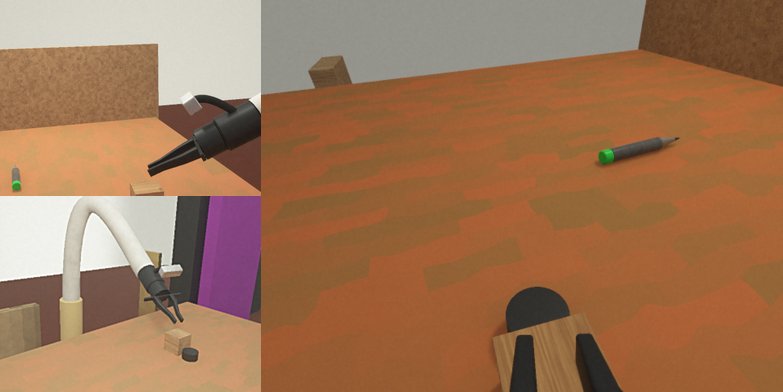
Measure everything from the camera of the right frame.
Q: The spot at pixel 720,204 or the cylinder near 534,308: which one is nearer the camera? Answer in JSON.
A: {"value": "cylinder near 534,308"}
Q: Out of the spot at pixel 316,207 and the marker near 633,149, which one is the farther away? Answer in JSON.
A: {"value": "marker near 633,149"}
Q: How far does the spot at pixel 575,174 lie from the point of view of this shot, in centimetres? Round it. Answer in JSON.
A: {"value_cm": 38}
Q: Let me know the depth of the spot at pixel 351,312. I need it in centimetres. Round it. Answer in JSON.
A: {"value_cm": 23}
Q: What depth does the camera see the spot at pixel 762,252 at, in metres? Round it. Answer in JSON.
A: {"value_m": 0.26}
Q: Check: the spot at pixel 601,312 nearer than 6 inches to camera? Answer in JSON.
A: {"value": false}
